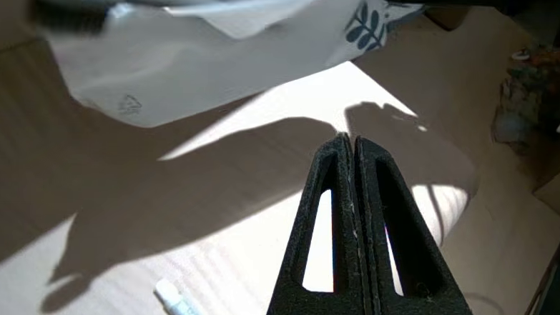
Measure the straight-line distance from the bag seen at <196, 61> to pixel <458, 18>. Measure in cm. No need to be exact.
199 centimeters or so.
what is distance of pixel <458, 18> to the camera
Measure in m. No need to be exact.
It's 1.95 meters away.
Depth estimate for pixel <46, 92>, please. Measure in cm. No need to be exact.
About 36 centimeters from the camera.
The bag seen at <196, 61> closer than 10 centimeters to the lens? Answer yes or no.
no
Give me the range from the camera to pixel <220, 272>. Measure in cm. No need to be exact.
Close to 31 centimeters.
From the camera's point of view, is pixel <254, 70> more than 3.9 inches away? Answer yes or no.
yes
